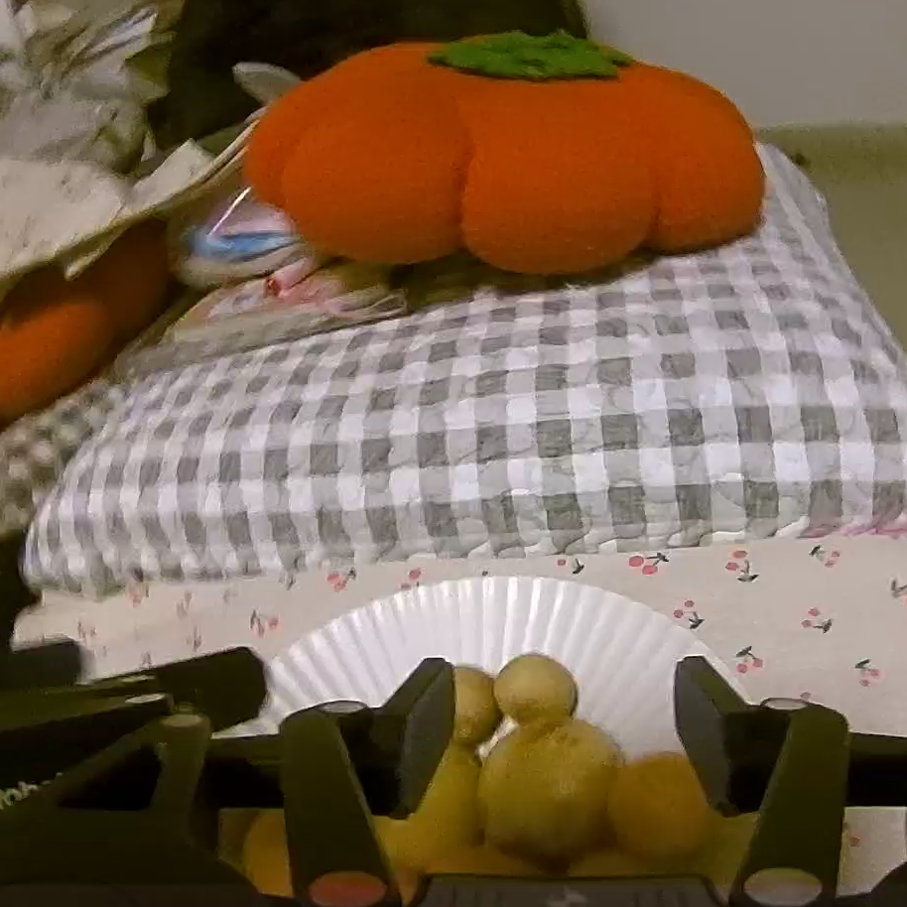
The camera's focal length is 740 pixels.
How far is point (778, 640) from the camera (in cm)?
29.3
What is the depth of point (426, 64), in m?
0.455
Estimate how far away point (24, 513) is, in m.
0.441
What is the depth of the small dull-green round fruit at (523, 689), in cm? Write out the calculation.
True span ≈ 2.8 cm
Edge pixels: (495, 693), (574, 683)
Span in pixels = √((574 − 495)² + (693 − 683)²) = 80 px
Depth = focal length × true span ÷ span in pixels = 740 × 2.8 ÷ 80 = 25.9 cm
